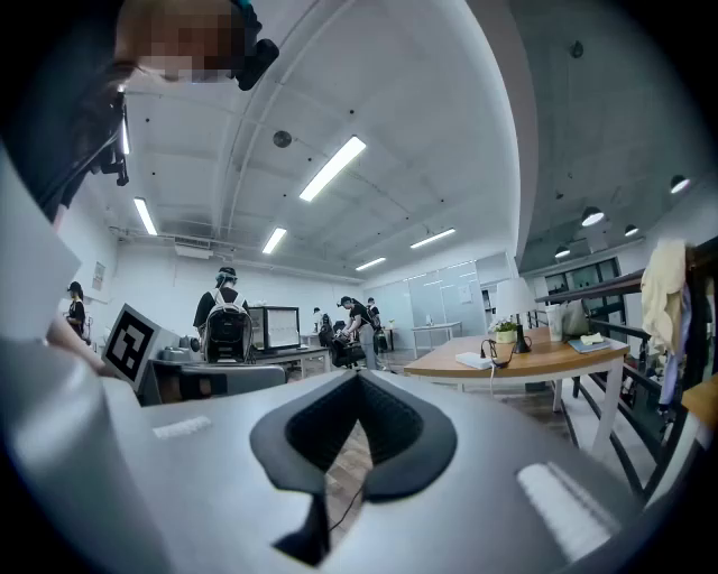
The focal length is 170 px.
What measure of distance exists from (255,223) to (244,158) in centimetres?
203.0

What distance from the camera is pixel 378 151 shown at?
8.095 ft

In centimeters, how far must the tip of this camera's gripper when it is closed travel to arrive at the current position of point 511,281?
90.5

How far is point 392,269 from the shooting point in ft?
20.029

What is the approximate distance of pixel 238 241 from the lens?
399.0 centimetres

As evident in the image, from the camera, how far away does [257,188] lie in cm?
280.1

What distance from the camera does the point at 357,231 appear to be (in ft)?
16.105

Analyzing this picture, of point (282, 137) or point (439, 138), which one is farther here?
point (439, 138)

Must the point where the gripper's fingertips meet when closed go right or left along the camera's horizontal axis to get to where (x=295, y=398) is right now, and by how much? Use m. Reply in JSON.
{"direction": "left", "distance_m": 0.022}

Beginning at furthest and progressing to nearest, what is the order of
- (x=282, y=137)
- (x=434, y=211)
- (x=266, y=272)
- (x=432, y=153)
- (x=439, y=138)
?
(x=266, y=272)
(x=434, y=211)
(x=432, y=153)
(x=439, y=138)
(x=282, y=137)

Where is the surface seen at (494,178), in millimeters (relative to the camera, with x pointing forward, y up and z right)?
(2703, 2312, 2909)

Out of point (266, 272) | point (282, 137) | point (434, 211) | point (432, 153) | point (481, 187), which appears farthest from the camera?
point (266, 272)

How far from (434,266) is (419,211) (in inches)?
71.27

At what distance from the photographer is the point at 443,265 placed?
485.6cm

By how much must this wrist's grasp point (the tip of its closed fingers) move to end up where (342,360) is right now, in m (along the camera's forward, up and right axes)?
(2.637, -1.207, -0.261)

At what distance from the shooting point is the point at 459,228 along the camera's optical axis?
14.882 feet

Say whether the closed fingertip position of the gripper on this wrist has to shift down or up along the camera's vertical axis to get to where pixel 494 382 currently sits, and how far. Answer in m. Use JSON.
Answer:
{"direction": "down", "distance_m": 0.339}

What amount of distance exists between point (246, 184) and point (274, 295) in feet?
10.166

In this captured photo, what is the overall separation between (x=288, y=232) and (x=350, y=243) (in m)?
2.033

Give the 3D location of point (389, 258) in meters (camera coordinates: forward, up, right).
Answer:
(6.212, 1.043, 1.166)

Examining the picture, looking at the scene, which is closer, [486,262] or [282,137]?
[282,137]

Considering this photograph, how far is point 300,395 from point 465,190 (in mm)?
4641

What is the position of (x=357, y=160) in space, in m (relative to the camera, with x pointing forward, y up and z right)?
(2.627, 2.241, -0.021)

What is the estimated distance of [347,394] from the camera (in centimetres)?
9.2

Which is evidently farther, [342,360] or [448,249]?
[448,249]

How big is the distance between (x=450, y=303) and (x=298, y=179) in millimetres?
4870

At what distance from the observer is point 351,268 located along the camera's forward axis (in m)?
6.309
